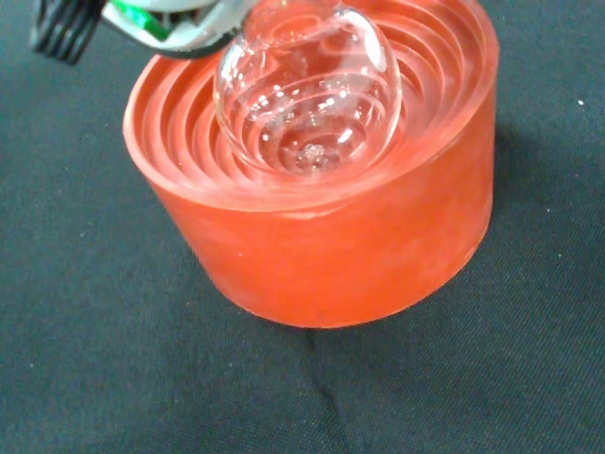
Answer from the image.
Is the round-bottom flask at column 307, row 90 located more distant from the camera compared to the red ribbed stand at column 321, row 222? (Y/N)

Y

Is the spot at pixel column 96, row 225 located more distant from the camera compared to the spot at pixel column 590, row 407? (Y/N)

Y

Is the spot at pixel column 454, row 106 located more distant from the camera compared to the spot at pixel column 541, row 194? (Y/N)

N

distance camera the spot at pixel column 404, row 432
A rough figure will do.

approx. 13 cm

Give me the depth of the spot at pixel column 256, row 427. A rough figure will do.

approx. 14 cm

Camera distance of the spot at pixel column 411, row 188? A rough figure will do.

approx. 12 cm

What is the Euclidean distance between the round-bottom flask at column 307, row 90 and the red ribbed stand at column 321, row 222? A rough figure will do.

approx. 4 cm

